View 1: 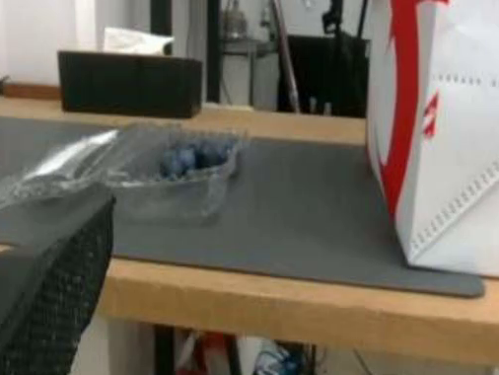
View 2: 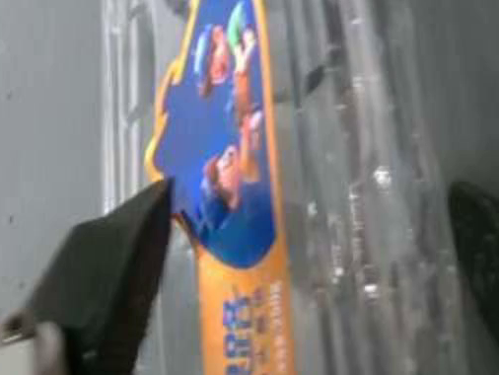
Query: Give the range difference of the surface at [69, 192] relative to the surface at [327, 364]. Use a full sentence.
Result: Along the optical axis, the surface at [69, 192] is offset behind the surface at [327, 364] by 11 centimetres.
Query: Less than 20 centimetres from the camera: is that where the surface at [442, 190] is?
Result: Yes
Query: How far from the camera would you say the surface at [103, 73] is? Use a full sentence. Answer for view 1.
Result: The camera is separated from the surface at [103, 73] by 83 centimetres.
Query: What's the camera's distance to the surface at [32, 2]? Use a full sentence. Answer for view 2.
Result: The surface at [32, 2] has a depth from the camera of 32 centimetres.
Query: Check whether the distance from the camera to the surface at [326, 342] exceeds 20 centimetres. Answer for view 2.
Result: No
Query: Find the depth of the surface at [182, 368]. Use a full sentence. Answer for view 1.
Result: The z-distance from the camera to the surface at [182, 368] is 145 centimetres.
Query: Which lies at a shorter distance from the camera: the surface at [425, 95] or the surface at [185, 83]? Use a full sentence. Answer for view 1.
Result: Of the two, the surface at [425, 95] and the surface at [185, 83], the one nearest the camera is the surface at [425, 95].
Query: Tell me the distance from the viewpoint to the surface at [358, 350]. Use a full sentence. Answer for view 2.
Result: The camera sees the surface at [358, 350] at a depth of 13 centimetres.
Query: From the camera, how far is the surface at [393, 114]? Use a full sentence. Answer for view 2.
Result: The surface at [393, 114] lies at roughly 14 centimetres from the camera.
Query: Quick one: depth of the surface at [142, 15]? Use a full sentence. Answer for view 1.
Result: The range from the camera to the surface at [142, 15] is 120 centimetres.
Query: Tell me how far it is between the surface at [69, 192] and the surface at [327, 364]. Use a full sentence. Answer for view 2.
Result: The surface at [327, 364] lies at a distance from the surface at [69, 192] of about 16 centimetres.
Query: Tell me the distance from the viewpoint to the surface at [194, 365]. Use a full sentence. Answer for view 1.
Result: The distance from the camera to the surface at [194, 365] is 144 centimetres.
